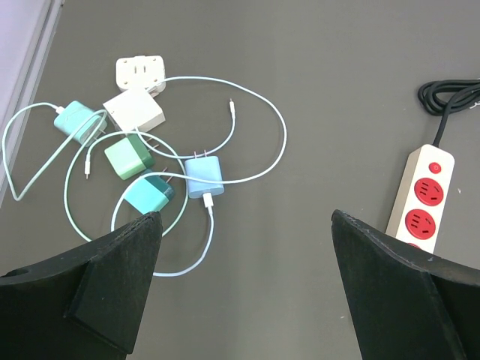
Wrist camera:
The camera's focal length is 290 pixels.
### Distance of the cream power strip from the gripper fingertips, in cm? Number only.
28.0

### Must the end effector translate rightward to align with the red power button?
yes

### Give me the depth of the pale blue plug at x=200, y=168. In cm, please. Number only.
35.3

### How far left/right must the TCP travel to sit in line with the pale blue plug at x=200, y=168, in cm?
left 5.4

